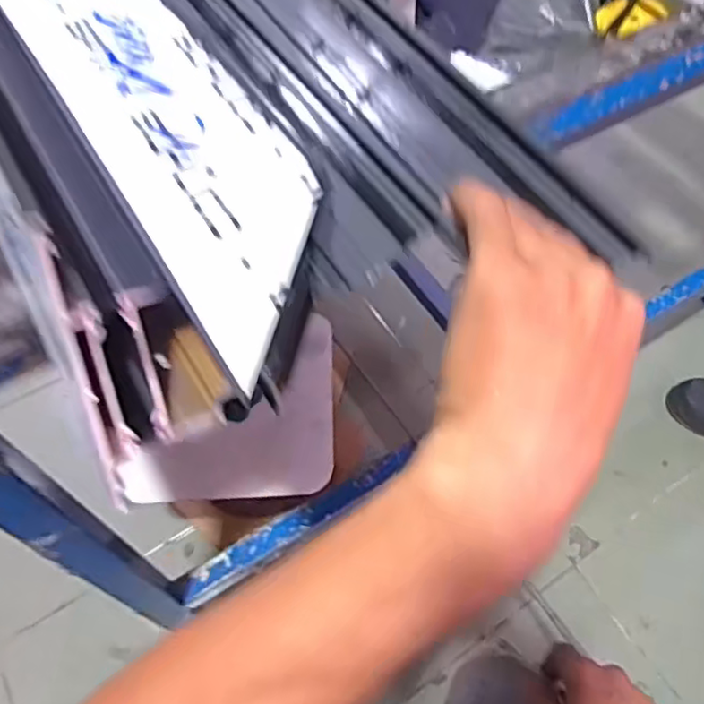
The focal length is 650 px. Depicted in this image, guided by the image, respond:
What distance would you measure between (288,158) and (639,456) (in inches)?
40.74

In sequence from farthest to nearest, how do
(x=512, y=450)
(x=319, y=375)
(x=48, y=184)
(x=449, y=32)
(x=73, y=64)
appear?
(x=319, y=375)
(x=449, y=32)
(x=73, y=64)
(x=48, y=184)
(x=512, y=450)

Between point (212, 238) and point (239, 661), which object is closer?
point (239, 661)

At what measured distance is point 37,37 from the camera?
411 mm

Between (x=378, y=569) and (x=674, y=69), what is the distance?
1.679 feet

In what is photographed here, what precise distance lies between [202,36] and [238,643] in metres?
0.348

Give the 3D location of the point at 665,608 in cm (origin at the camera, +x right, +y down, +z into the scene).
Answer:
(51.2, 41.3, 105.1)

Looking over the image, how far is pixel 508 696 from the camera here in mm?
650

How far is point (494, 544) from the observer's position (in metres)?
0.227

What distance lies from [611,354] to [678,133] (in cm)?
168.9

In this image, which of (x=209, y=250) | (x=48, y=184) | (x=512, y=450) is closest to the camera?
(x=512, y=450)

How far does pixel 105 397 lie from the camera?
31.1 cm

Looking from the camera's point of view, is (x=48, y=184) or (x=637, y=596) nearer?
(x=48, y=184)

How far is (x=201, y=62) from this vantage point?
39.3 centimetres

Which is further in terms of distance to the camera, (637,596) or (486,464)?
(637,596)

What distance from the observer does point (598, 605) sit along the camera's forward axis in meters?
1.048

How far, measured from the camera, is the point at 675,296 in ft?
3.726

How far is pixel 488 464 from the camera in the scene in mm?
228

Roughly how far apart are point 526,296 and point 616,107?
0.379 meters

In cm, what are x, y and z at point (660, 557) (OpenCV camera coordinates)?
(52.5, 34.4, 108.6)

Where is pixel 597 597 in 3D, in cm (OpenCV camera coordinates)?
(40.7, 39.8, 106.9)

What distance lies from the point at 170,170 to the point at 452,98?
16.3 cm

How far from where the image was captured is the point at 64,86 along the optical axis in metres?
0.385
